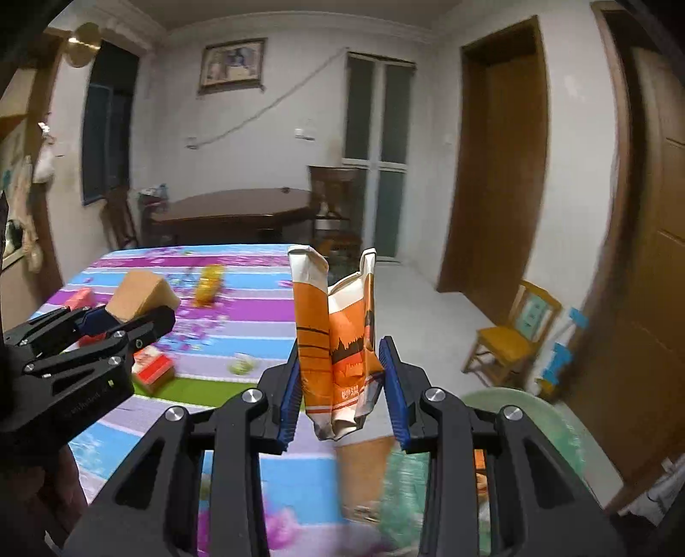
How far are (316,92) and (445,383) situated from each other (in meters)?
2.364

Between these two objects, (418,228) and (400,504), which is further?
(418,228)

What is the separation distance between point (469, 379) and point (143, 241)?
270.3 centimetres

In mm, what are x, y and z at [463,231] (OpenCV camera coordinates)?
(926, -408, 1895)

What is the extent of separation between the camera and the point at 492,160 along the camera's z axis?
60.94 inches

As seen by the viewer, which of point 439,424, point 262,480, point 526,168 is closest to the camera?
point 439,424

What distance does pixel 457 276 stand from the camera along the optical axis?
6.765ft

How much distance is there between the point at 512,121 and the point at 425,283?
154.4 cm

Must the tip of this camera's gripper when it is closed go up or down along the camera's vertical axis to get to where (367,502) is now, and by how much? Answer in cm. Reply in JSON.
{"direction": "down", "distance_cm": 19.7}

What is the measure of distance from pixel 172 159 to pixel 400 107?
216.8 cm

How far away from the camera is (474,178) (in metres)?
1.714

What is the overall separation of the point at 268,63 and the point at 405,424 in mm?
2583

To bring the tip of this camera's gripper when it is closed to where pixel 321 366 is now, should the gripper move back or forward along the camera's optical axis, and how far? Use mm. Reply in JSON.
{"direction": "back", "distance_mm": 27}

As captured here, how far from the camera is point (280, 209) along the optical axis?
48.67 inches

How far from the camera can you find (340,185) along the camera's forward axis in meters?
2.095

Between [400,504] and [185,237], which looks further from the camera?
[185,237]

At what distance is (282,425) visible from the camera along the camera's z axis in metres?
0.068

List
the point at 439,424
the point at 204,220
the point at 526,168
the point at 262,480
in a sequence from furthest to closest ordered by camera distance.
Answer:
the point at 526,168
the point at 204,220
the point at 262,480
the point at 439,424

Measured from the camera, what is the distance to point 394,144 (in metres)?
2.166

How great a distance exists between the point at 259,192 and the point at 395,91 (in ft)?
5.111

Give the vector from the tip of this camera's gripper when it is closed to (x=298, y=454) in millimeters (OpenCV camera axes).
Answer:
(-48, 134, 91)

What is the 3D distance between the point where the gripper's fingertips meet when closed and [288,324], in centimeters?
31.4

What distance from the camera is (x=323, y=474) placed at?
7.97 inches

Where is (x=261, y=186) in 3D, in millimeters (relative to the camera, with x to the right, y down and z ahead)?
(-732, -852, 2125)

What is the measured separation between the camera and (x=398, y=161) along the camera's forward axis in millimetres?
2240

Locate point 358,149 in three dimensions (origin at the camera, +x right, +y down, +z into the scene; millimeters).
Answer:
(125, -1206, 2158)
